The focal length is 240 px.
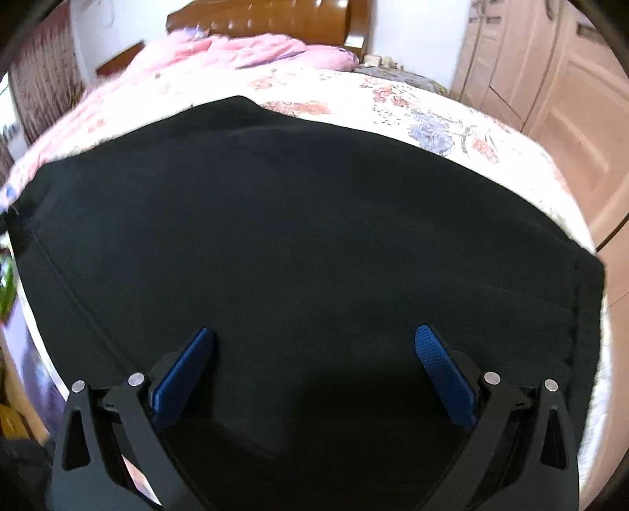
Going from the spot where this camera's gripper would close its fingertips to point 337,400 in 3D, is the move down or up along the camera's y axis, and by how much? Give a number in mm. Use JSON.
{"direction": "down", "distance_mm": 26}

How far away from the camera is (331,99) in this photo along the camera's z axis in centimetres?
27.0

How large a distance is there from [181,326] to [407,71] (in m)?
1.805

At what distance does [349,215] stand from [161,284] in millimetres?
119

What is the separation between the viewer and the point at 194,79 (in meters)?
0.386

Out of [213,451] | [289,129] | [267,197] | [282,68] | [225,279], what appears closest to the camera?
[213,451]

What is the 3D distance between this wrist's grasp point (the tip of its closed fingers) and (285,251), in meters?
0.045

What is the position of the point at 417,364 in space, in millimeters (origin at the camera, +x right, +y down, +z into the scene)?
(49, 50, 102)

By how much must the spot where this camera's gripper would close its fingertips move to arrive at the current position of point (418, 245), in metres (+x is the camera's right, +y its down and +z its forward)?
(0.059, -0.045, 0.003)

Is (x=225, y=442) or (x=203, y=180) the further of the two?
(x=203, y=180)

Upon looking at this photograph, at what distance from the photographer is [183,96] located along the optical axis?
324mm

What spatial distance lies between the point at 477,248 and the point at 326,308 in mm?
106

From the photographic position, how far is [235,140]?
0.591ft

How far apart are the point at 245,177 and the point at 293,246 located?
70mm

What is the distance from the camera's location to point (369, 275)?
0.124 m

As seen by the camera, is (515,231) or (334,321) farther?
(515,231)

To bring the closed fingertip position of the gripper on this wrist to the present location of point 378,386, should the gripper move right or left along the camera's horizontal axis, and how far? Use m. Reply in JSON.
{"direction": "right", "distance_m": 0.027}

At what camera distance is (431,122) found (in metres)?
0.248

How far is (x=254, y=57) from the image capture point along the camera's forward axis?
30.50 inches

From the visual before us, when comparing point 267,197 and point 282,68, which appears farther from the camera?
point 282,68

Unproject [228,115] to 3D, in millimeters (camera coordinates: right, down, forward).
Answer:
(-88, -146, 200)

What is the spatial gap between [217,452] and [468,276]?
0.537 ft

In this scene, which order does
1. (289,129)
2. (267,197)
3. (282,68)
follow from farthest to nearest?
(282,68)
(289,129)
(267,197)

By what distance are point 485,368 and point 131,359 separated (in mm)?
192

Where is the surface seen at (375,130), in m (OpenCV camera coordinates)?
(0.062, -0.138, 0.225)

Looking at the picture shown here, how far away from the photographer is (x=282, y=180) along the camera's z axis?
0.157m

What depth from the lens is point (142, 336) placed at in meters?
0.103
